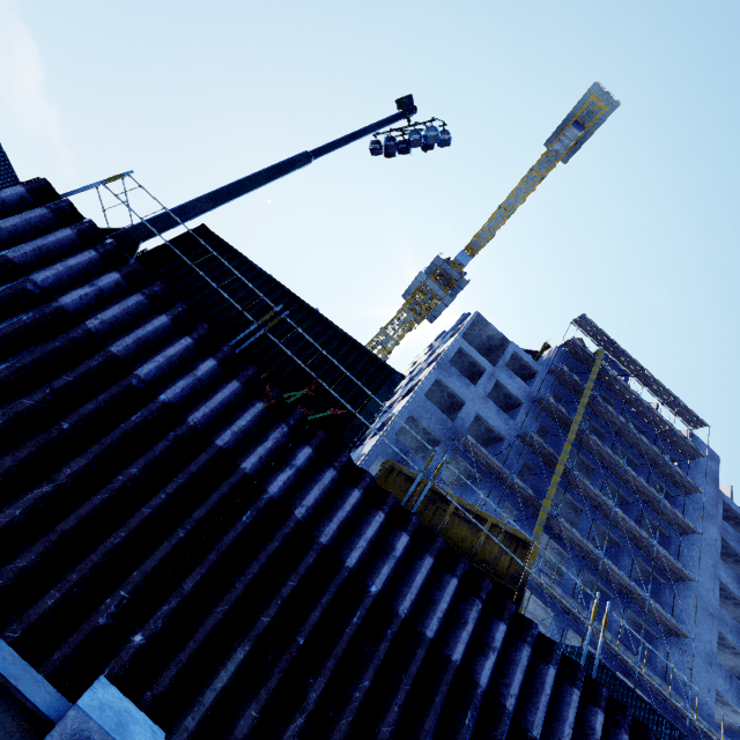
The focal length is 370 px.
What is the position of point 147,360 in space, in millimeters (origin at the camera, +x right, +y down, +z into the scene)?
(-3245, -143, 5395)

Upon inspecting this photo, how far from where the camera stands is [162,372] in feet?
17.8

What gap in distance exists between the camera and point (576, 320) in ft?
119

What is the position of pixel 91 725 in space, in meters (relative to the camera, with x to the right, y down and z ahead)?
(-1.56, 1.99, 2.07)

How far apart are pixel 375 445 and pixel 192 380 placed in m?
19.0

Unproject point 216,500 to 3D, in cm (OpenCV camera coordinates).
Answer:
(-204, 173, 492)

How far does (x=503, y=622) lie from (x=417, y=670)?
5.13 feet

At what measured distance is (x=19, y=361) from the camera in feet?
15.6

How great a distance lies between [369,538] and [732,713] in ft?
135

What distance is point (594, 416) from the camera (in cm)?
3241

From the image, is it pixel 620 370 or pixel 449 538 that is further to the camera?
pixel 620 370

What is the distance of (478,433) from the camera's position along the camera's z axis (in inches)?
1181

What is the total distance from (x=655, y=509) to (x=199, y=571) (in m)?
36.7

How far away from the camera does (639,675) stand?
75.8 ft

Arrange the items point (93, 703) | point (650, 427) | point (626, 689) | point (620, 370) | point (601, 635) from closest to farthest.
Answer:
point (93, 703) < point (601, 635) < point (626, 689) < point (650, 427) < point (620, 370)

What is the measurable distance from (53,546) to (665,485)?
37717 mm

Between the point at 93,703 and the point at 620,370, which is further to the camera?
the point at 620,370

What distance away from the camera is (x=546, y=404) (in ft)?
96.7

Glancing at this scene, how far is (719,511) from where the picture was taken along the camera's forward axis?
109 feet

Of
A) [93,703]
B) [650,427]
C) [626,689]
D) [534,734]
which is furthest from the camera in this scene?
[650,427]

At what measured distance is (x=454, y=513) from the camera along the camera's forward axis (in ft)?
26.2

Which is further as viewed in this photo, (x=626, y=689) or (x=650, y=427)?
(x=650, y=427)

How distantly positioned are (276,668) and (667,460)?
1467 inches
